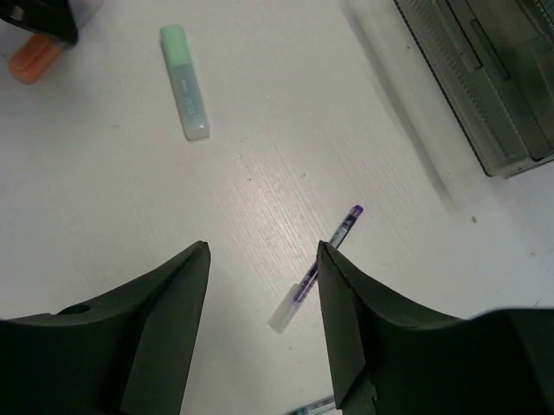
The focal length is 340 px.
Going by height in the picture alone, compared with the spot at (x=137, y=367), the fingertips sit higher.
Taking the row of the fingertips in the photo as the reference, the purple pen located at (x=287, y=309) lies below it.
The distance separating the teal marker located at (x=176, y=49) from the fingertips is 27.1 cm.
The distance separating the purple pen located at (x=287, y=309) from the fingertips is 17.9 cm.
